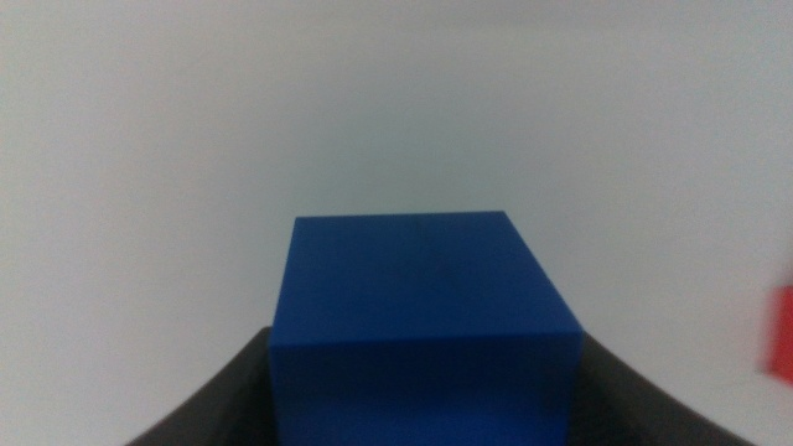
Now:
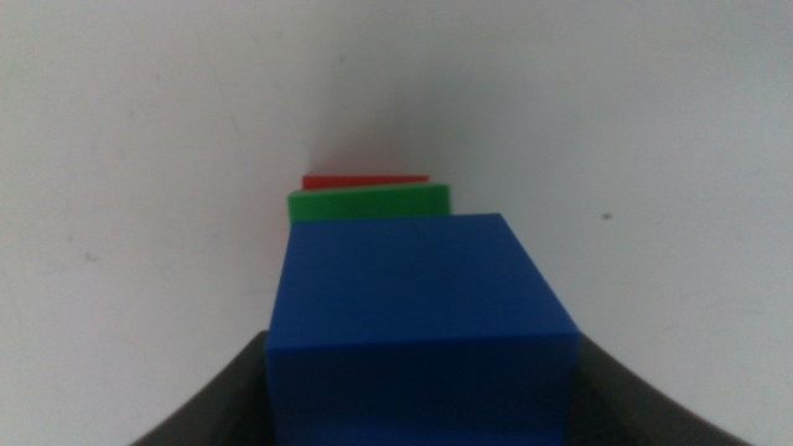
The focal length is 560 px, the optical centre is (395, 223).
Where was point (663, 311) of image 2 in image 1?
out of view
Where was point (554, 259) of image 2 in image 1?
out of view
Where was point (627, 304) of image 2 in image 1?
out of view
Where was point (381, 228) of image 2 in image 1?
moved
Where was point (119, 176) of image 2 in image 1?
[668, 279]
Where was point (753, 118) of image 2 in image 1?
out of view
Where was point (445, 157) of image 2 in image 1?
out of view
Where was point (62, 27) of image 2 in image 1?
[639, 157]
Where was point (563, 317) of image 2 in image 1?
on the gripper
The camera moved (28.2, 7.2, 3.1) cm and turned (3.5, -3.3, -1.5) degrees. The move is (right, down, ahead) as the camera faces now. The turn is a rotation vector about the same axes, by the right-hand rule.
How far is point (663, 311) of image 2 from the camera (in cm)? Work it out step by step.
Match in image 1: out of view, so can't triangulate
Depth by eye ≈ 29.3 cm
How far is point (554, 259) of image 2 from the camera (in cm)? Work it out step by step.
Match in image 1: out of view, so can't triangulate
Depth by eye ≈ 28.2 cm
